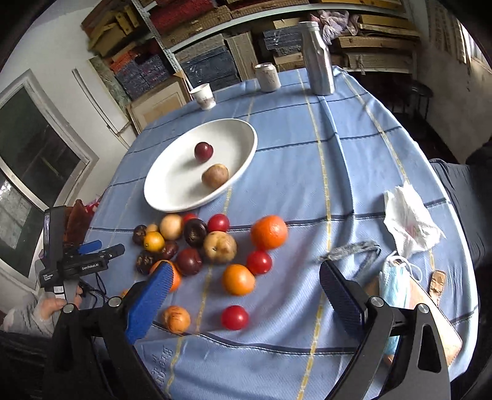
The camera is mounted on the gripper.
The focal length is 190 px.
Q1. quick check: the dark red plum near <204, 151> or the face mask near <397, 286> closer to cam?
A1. The face mask

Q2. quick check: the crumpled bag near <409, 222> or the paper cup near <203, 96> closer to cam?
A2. The crumpled bag

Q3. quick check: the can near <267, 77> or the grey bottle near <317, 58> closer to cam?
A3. The grey bottle

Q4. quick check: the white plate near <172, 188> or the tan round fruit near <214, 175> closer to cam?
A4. The tan round fruit

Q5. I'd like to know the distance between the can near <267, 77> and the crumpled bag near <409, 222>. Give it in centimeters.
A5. 51.4 centimeters

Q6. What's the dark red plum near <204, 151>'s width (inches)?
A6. 1.5 inches

